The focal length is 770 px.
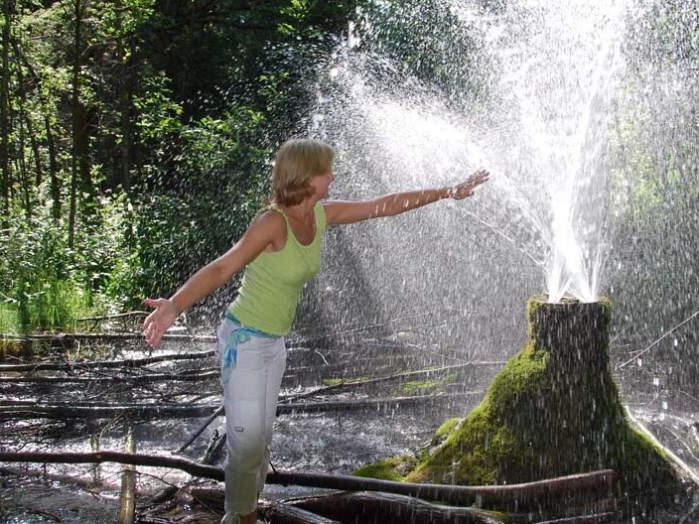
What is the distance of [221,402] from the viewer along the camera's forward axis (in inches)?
284

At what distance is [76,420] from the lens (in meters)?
6.73

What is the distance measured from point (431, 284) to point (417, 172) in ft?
6.49

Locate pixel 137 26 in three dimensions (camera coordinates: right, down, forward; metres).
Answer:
(-4.54, -5.05, 16.21)

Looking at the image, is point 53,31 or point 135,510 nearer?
point 135,510

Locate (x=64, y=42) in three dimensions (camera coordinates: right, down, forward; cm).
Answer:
(-673, -519, 1788)

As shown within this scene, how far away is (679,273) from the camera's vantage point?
436 inches

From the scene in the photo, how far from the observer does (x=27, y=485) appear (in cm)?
524

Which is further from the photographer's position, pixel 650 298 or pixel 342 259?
pixel 342 259

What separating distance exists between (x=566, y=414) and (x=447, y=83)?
10089mm

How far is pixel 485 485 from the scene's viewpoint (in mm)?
4268

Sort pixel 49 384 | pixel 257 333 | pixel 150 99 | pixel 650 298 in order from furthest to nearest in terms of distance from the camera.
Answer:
pixel 150 99 → pixel 650 298 → pixel 49 384 → pixel 257 333

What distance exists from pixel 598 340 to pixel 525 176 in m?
5.20

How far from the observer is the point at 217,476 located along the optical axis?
4.26m

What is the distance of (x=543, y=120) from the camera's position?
26.1ft

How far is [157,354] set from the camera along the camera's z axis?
31.6ft

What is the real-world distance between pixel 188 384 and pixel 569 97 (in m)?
5.00

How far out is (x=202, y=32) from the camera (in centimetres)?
1769

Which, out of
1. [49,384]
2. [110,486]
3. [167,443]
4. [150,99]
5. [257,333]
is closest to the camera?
[257,333]

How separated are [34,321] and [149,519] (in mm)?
7152

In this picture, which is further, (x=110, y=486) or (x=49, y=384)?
(x=49, y=384)

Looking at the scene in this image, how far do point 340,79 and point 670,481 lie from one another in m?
10.6

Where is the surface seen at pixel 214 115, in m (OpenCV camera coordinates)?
(-3.19, -3.48, 18.05)
